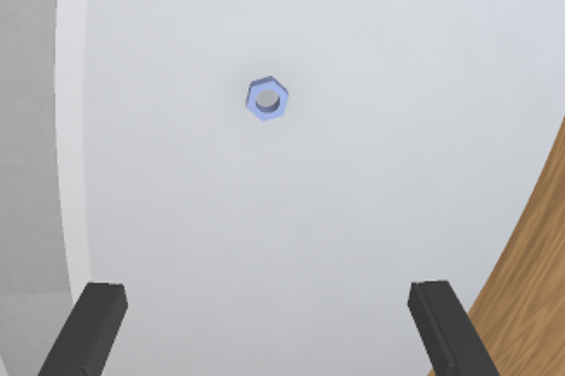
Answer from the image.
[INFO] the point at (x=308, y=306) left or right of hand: Right
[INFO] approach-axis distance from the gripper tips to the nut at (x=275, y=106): 25.7 centimeters
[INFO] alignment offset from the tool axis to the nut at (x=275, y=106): 0.8 centimeters right and 0.0 centimeters up
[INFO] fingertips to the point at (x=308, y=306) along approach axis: 29.3 centimeters
